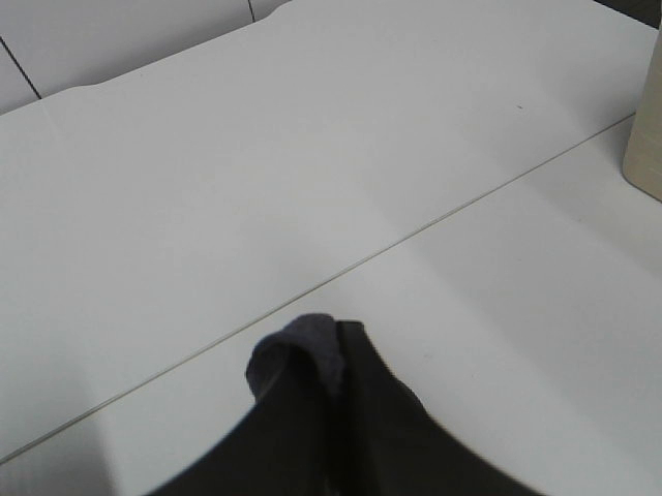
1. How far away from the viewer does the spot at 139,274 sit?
587 mm.
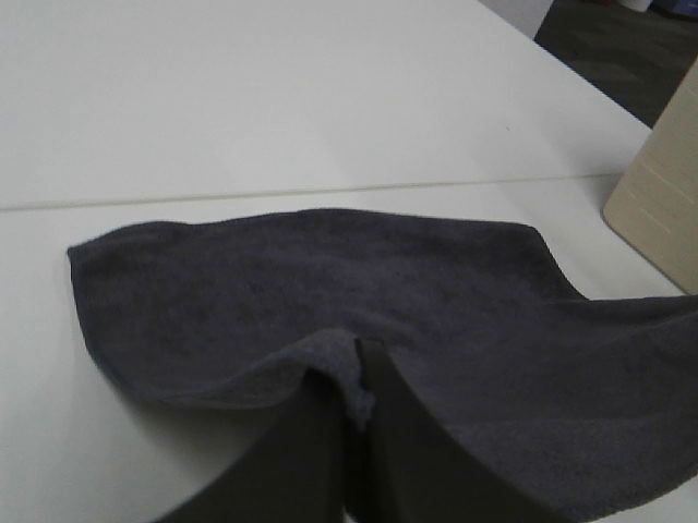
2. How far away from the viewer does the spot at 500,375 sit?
340 mm.
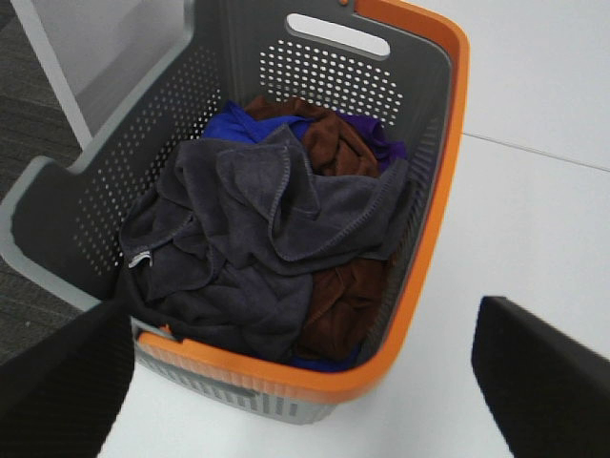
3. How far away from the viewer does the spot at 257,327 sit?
379 mm.
